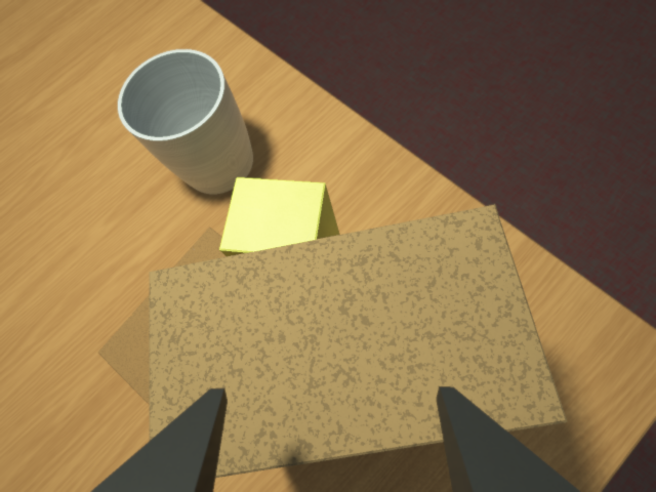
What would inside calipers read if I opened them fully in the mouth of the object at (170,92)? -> 80 mm
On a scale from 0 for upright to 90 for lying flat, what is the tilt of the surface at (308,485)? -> 90°
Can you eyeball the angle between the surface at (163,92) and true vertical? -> 2°
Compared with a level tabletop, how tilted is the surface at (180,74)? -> 89°
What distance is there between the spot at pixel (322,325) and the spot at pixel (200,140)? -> 217 mm
